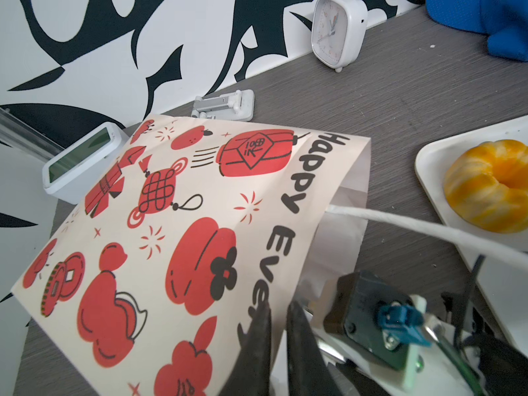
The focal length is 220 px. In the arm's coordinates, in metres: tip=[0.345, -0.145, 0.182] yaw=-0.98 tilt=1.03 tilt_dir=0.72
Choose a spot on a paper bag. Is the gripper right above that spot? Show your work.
Paper bag: at (192, 212)
Spot straight below the gripper: (275, 317)
Error right in the picture ≈ -0.063 m
Error up in the picture ≈ 0.063 m
Picture right, in the arm's axes = (cos(yaw), sin(yaw)) = (cos(-0.98), sin(-0.98)) = (0.557, -0.830)
Picture up, in the arm's axes = (-sin(yaw), cos(yaw)) = (0.830, 0.557)
Move = error right * picture right + error up * picture up = -0.063 * (0.557, -0.830) + 0.063 * (0.830, 0.557) = (0.017, 0.087) m
Target = tip + move = (0.345, -0.145) + (0.017, 0.087) = (0.362, -0.058) m
Length of the move = sqrt(0.017^2 + 0.087^2) = 0.089 m
Lined up (within 0.02 m)? 0.089 >= 0.02, so no
